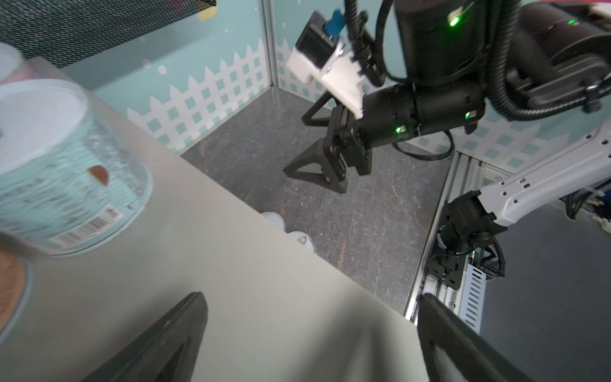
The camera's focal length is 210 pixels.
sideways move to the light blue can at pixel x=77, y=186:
4.6 inches left
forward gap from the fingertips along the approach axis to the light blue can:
1.4 inches
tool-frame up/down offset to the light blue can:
1.5 inches up
